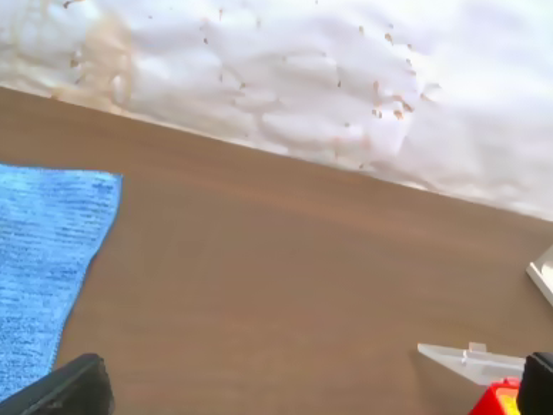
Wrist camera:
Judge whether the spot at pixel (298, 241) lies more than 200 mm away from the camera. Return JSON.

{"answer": true}

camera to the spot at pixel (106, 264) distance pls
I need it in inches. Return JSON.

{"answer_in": 14.0}

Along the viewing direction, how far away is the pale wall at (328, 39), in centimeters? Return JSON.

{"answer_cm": 55.9}

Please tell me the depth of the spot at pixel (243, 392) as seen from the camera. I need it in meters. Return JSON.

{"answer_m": 0.291}

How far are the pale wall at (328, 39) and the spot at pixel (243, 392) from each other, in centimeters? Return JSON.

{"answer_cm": 42.6}

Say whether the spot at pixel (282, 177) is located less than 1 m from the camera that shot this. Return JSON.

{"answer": true}

